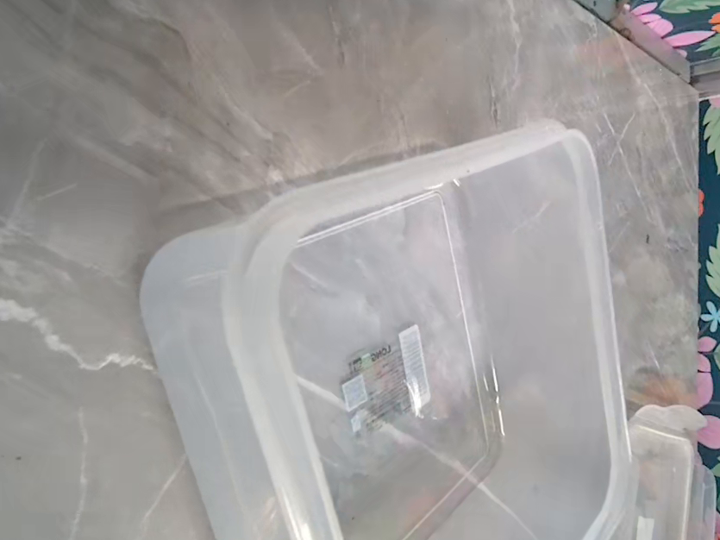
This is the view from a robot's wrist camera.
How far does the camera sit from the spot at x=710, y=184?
Maybe 60.2 centimeters.
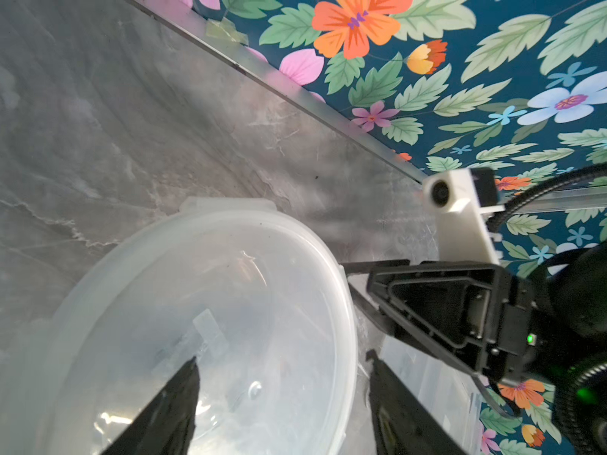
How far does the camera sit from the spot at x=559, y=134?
Maybe 36.4 centimeters.
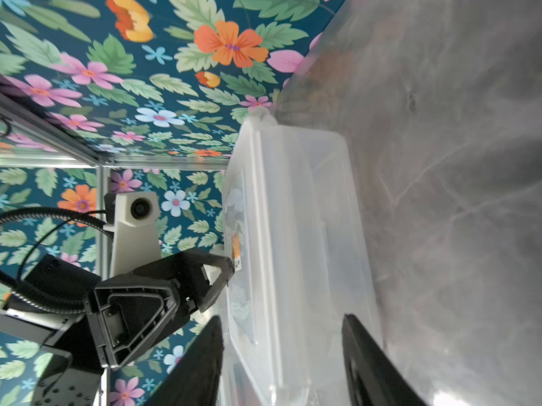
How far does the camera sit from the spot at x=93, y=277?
Maybe 26.5 centimeters.
